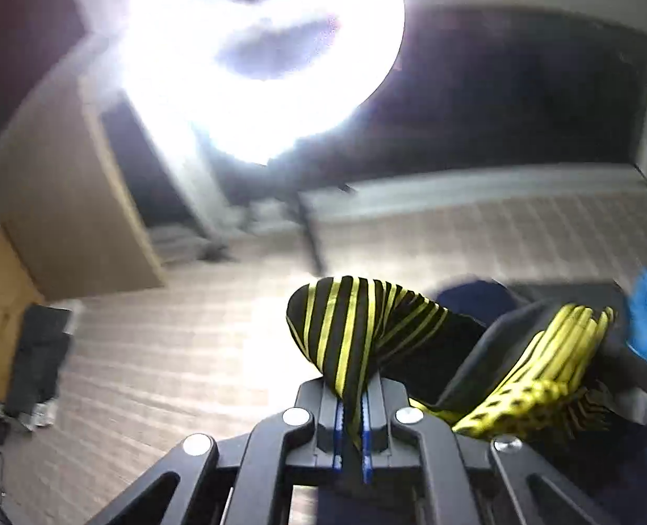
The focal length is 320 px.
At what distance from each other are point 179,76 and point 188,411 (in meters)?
0.414

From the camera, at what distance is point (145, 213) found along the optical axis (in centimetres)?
64.9

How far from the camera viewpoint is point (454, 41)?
1.149ft

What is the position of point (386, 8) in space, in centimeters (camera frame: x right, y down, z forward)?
(4.5, -20.9, 20.0)

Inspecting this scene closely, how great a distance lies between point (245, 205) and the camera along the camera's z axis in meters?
0.621

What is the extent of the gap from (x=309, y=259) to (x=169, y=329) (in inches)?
10.30

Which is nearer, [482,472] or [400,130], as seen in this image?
[482,472]

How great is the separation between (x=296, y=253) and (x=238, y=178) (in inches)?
7.55

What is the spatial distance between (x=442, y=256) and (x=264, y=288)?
26.7 cm

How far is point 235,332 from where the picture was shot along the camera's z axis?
44.4 centimetres

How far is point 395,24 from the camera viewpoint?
8.51 inches

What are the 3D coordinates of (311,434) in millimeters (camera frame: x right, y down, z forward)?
(-4, 44, 75)

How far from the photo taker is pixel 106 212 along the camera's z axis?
1.557 ft

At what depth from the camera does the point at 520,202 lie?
46.0 centimetres

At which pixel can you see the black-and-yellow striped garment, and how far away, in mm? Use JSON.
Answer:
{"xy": [352, 334], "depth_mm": 99}

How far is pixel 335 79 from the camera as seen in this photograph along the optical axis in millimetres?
272

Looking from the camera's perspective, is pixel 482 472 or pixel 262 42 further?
pixel 262 42

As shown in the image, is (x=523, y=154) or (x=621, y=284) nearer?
(x=621, y=284)
